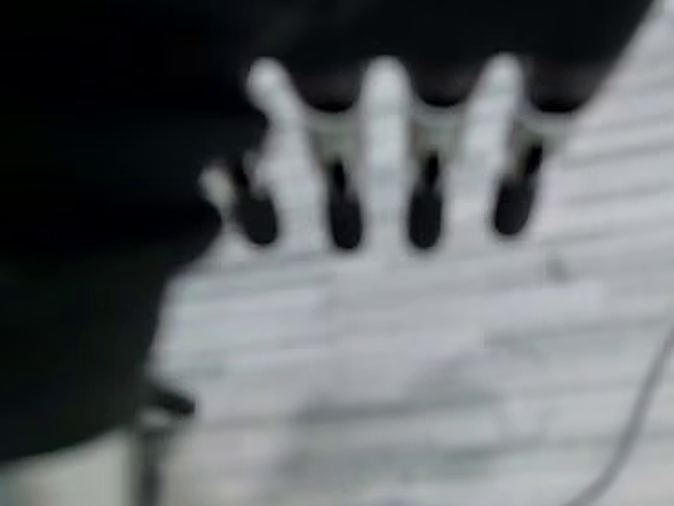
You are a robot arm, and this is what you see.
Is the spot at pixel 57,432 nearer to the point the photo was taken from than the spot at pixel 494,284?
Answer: Yep
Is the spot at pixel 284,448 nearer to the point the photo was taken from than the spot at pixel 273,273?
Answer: Yep
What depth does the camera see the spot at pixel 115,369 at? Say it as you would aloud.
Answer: Eight centimetres
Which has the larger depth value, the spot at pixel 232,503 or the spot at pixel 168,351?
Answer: The spot at pixel 168,351
